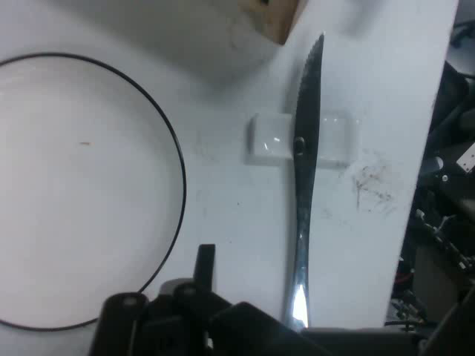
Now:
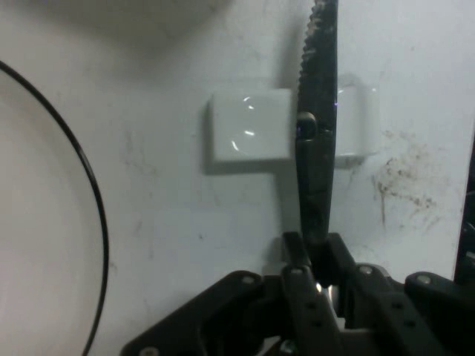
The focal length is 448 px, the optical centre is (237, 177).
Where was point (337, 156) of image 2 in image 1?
[330, 160]
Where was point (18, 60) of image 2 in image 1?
[137, 81]
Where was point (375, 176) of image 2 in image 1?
[355, 176]
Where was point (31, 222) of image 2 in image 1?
[134, 182]
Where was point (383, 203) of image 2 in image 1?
[358, 194]
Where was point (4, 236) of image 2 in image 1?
[117, 189]
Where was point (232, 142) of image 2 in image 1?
[265, 144]
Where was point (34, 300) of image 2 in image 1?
[130, 231]
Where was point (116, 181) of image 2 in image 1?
[189, 162]
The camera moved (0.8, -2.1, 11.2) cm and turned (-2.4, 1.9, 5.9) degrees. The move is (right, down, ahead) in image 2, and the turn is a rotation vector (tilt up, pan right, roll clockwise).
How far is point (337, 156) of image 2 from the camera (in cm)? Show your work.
In image 1: (330, 160)
Lens distortion: small
Corrected for the turn = (330, 160) rotated by (2.4, -1.9, -5.9) degrees = (312, 133)
Disparity in x = 312 - 337 = -25 px
Pixels from centre = 312 - 237 = 75 px
Depth = (focal length * move right - pixels from centre * move ahead) / disparity = (448 * 0.8 - 75 * 11.2) / (-25) = (358.4 - 840) / (-25) = -481.6 / (-25) = 19.3 cm
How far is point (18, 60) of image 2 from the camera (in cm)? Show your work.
In image 1: (137, 81)
Lens distortion: small
Corrected for the turn = (137, 81) rotated by (2.4, -1.9, -5.9) degrees = (110, 72)
Disparity in x = 110 - 18 = 92 px
Pixels from centre = 110 - 237 = -127 px
Depth = (focal length * move right - pixels from centre * move ahead) / disparity = (448 * 0.8 - (-127) * 11.2) / 92 = (358.4 - (-1422.4)) / 92 = 1780.8 / 92 = 19.4 cm
